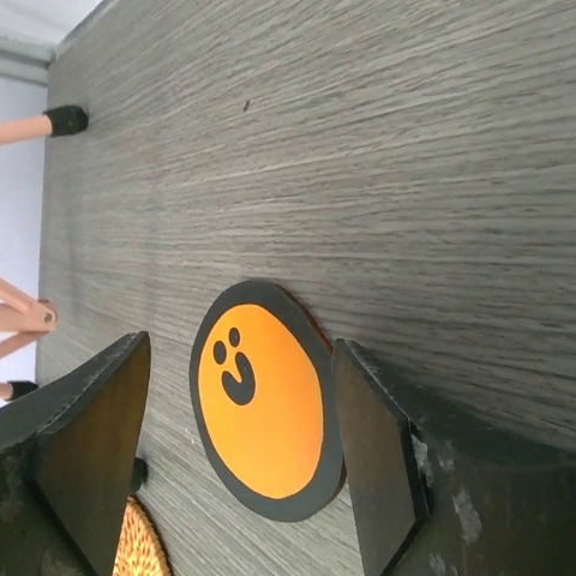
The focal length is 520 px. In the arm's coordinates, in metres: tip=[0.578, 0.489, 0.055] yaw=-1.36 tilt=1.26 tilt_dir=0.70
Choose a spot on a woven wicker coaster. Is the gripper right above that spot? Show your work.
Woven wicker coaster: pixel (137, 552)
Going straight down, the gripper lands at: (304, 349)
Error right in the image ≈ -0.131 m
Error up in the image ≈ -0.102 m
Image right, in the arm's axes = (cos(yaw), sin(yaw)) = (cos(-1.36), sin(-1.36)) = (0.209, -0.978)
Image up, in the arm's axes = (-sin(yaw), cos(yaw)) = (0.978, 0.209)
Move = error right · image right + error up · image up = -0.131 · (0.209, -0.978) + (-0.102) · (0.978, 0.209) = (-0.127, 0.107) m
Target = tip + move = (0.578, 0.489) + (-0.127, 0.107) = (0.451, 0.596) m
Length of the move = √((-0.127)² + 0.107²) = 0.166 m
Lined up (within 0.02 m)? 0.166 ≥ 0.02, so no
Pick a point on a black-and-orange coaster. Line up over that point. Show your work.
Black-and-orange coaster: pixel (264, 407)
Going straight down, the gripper lands at: (304, 349)
Error right in the image ≈ -0.023 m
Error up in the image ≈ -0.020 m
Image right, in the arm's axes = (cos(yaw), sin(yaw)) = (cos(-1.36), sin(-1.36)) = (0.209, -0.978)
Image up, in the arm's axes = (-sin(yaw), cos(yaw)) = (0.978, 0.209)
Move = error right · image right + error up · image up = -0.023 · (0.209, -0.978) + (-0.020) · (0.978, 0.209) = (-0.024, 0.018) m
Target = tip + move = (0.578, 0.489) + (-0.024, 0.018) = (0.554, 0.507) m
Length of the move = √((-0.024)² + 0.018²) = 0.030 m
Lined up already (within 0.02 m)? 0.030 ≥ 0.02, so no
